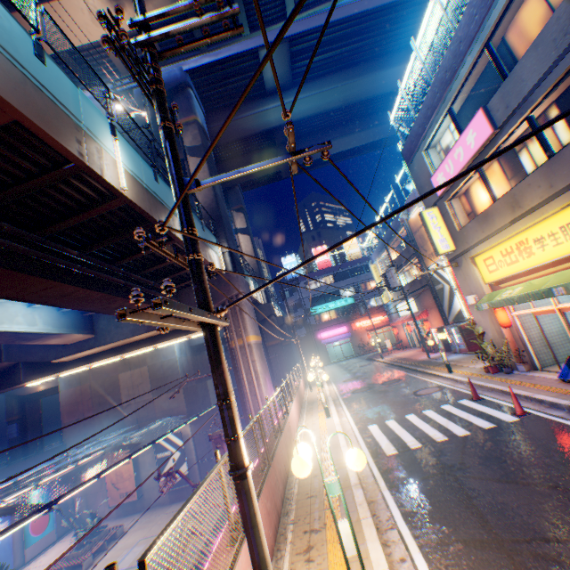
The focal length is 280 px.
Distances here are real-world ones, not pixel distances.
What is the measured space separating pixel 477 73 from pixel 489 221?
5531 mm

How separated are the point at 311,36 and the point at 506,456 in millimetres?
28169

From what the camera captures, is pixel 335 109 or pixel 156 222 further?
pixel 335 109

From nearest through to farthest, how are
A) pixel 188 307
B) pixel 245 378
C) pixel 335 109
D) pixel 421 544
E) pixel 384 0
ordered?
1. pixel 188 307
2. pixel 421 544
3. pixel 245 378
4. pixel 384 0
5. pixel 335 109

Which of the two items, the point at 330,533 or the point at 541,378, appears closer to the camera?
the point at 330,533

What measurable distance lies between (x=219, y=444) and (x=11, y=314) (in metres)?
11.4

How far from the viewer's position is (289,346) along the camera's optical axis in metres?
44.5

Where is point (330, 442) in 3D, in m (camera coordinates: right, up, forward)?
(1.67, -5.74, 10.40)

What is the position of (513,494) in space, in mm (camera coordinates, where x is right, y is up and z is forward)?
(4358, -4002, 5438)

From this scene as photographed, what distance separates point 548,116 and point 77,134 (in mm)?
13435

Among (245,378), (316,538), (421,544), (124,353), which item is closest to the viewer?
(421,544)

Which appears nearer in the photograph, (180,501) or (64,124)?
(64,124)

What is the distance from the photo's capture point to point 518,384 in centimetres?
1073

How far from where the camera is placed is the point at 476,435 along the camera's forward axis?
8227mm

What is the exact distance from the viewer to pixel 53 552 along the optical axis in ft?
71.7

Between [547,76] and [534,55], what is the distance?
74 centimetres

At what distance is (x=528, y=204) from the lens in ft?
31.3

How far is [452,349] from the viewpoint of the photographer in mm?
21625

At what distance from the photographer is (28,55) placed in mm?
6199

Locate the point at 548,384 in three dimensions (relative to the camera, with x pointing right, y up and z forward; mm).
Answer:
(9162, -3457, 9922)

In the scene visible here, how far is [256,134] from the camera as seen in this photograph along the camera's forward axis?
27812 mm

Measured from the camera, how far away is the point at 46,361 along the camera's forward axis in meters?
18.0

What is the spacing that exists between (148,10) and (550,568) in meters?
24.8
